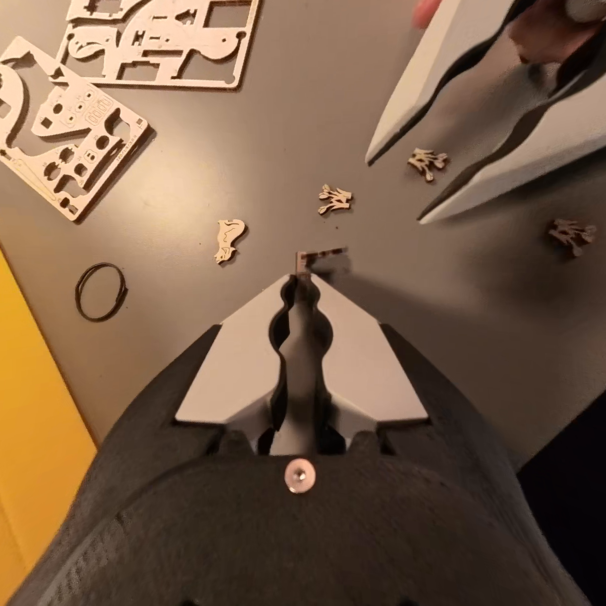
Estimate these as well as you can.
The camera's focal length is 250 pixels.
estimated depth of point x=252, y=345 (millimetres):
86
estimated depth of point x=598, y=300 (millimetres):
131
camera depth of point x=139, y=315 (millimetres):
167
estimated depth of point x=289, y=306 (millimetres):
130
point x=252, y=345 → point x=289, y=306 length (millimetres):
47
